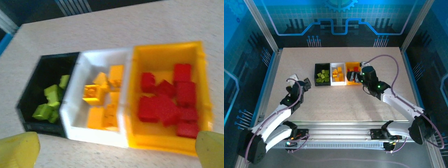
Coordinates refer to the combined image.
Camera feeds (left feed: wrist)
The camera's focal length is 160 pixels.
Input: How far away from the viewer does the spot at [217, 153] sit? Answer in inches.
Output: Roughly 2.9 inches from the viewpoint.
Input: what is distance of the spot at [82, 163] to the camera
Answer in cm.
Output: Somewhere near 30.9 centimeters.
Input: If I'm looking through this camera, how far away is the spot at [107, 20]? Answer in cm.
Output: Estimated at 50.9 centimeters.
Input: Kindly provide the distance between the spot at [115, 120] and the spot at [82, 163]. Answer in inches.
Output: Somewhere around 4.3 inches.
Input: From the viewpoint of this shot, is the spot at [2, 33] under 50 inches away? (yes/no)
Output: Yes
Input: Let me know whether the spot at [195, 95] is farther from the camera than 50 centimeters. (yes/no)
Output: No
